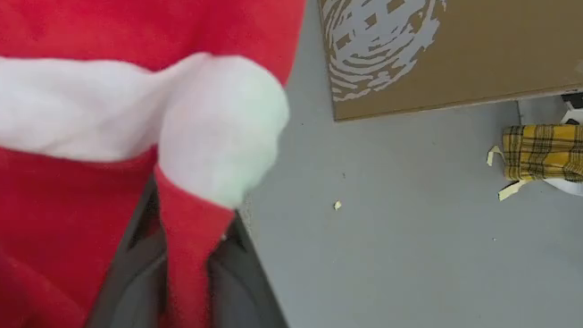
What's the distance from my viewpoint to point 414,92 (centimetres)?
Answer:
61.1
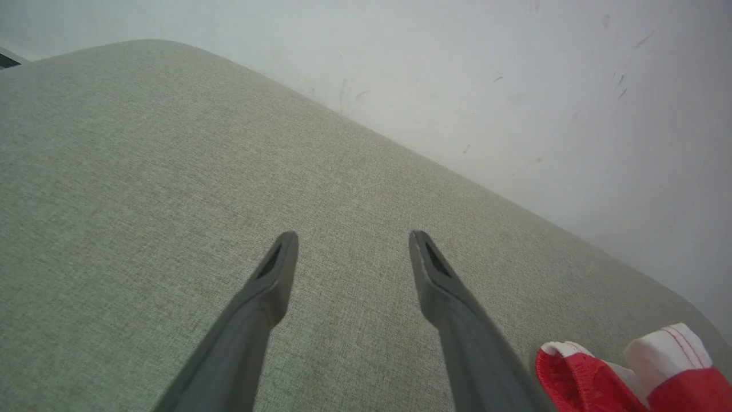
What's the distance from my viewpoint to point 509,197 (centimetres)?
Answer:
58.5
